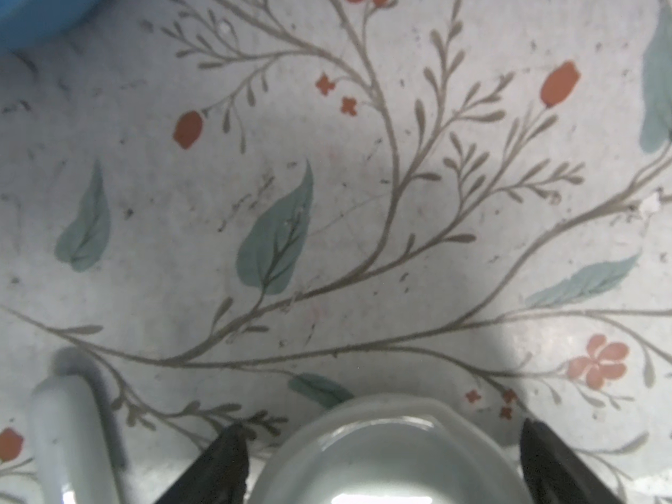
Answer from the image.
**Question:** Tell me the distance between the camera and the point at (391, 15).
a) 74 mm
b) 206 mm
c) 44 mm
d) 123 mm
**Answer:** a)

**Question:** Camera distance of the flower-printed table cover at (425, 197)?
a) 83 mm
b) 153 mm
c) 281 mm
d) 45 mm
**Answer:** a)

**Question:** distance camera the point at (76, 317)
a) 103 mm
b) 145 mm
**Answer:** a)

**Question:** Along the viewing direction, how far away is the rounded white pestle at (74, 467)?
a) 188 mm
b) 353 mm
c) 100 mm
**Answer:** c)

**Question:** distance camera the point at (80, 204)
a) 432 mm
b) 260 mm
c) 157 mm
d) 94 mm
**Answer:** d)

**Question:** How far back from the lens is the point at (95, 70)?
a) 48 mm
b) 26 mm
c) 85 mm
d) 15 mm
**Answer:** c)

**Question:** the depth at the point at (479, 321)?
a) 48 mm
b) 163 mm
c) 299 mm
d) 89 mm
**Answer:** d)

